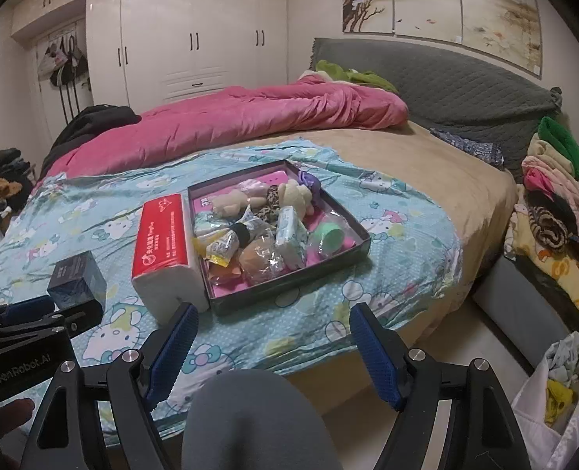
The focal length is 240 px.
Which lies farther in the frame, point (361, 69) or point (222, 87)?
point (222, 87)

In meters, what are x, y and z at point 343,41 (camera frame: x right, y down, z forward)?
(0.514, -1.754, 1.634)

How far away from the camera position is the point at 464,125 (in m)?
1.054

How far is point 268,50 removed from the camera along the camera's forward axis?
2.355m

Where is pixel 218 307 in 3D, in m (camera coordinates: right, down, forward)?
(-0.084, 0.085, 0.269)

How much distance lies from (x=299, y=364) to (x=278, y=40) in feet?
10.884

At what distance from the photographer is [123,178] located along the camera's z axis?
56.0 cm

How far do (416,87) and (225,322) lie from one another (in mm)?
1721

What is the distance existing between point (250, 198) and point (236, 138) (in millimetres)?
462

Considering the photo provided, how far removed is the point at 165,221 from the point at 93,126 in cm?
107.3

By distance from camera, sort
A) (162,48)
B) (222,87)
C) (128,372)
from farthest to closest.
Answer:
(222,87) > (162,48) > (128,372)

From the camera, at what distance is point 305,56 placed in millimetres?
2322

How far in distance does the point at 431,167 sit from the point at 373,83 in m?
1.037

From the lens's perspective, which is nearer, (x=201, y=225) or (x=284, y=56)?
(x=201, y=225)

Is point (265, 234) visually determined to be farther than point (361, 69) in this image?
No

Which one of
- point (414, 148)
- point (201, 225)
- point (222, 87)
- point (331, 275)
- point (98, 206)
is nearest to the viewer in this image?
point (331, 275)

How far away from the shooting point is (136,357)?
69mm

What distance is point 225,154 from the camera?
2.122ft

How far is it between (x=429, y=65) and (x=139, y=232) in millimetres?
1751

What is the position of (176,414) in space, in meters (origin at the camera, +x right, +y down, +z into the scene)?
(-0.122, 0.200, 0.192)

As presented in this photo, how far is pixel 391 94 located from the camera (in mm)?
985

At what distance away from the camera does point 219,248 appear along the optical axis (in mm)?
299

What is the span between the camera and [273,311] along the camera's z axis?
0.934 ft
